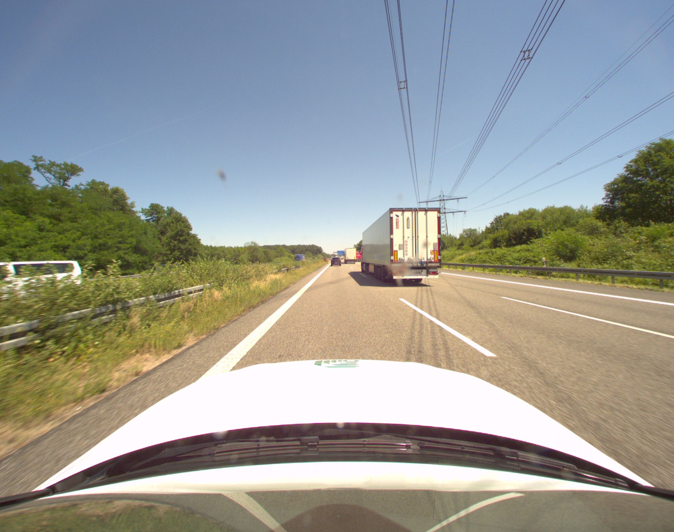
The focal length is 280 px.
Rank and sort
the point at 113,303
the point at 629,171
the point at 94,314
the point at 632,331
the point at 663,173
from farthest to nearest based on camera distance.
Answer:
1. the point at 629,171
2. the point at 663,173
3. the point at 632,331
4. the point at 113,303
5. the point at 94,314

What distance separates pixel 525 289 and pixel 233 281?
496 inches

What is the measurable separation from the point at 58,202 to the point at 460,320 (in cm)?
5104

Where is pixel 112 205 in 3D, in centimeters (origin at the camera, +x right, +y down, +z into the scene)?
(-5151, -1382, 6191)

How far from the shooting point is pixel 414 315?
286 inches

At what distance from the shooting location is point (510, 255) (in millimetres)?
27251

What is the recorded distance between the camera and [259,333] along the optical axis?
5.73 m

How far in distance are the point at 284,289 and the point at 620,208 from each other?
165 ft

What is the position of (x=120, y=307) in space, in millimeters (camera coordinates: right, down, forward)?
(-4099, 770, 5170)

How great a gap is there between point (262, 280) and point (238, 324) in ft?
25.3

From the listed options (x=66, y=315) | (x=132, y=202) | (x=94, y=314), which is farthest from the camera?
(x=132, y=202)

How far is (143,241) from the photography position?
44195 mm

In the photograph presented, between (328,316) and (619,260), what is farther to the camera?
(619,260)

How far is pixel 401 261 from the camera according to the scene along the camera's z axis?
513 inches

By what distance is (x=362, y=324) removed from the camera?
634cm

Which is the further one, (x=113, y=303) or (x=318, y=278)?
(x=318, y=278)

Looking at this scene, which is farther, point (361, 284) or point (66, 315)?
point (361, 284)

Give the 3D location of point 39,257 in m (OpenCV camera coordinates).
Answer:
(-29.54, -0.83, 26.86)

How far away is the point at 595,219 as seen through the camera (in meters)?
44.2

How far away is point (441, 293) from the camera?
449 inches

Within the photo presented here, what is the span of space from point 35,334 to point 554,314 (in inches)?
400

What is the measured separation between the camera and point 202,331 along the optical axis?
5.77 m

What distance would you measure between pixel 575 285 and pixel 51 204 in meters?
54.7
